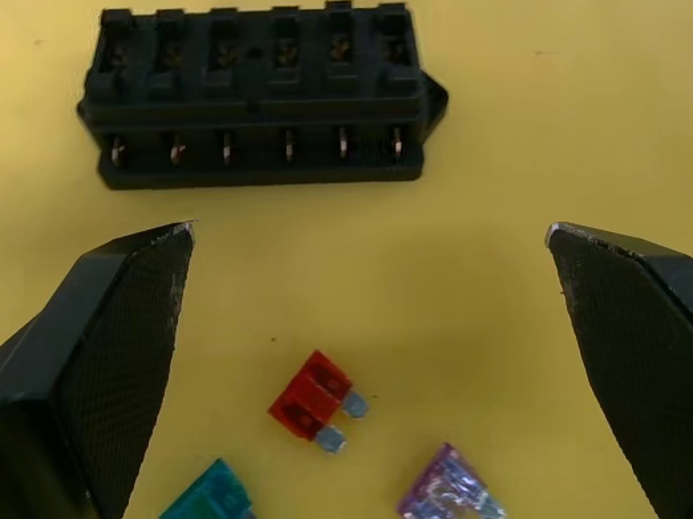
**Who is nearer to the camera, the green fuse located at [217, 495] or the black fuse box located at [225, 94]?**
green fuse

**For my lab report, what is the width of the black fuse box located at [225, 94]? Measure in inches. Leave out the unit.**
2.0

**Along whichever side is longest, how long is the black fuse box located at [225, 94]? Measure in inches. Leave out the unit.**
4.4

